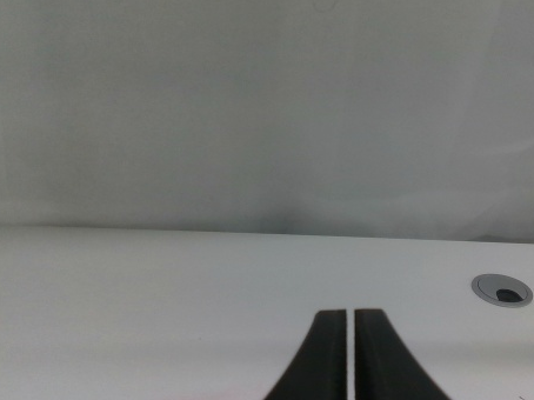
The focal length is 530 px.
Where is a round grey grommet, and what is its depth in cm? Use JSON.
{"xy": [501, 290], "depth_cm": 52.1}
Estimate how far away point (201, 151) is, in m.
0.566
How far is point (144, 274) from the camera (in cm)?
50.6
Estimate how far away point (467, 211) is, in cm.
64.7
